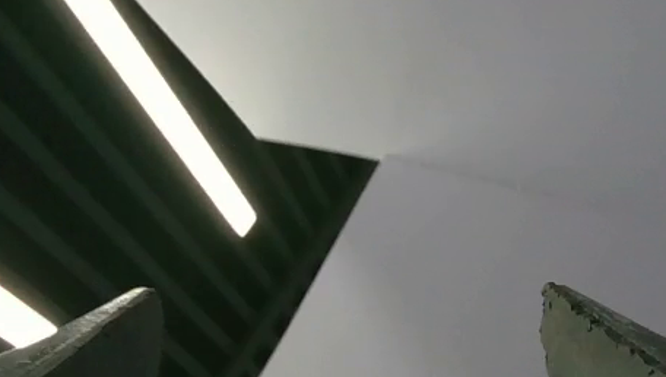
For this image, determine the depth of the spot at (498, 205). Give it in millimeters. 844
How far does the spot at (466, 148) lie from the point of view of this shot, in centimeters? 80.9
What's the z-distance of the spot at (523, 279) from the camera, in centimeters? 76.8
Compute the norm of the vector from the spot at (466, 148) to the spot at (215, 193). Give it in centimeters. 222.8
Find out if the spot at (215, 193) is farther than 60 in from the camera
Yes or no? yes
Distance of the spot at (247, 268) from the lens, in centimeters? 320.0
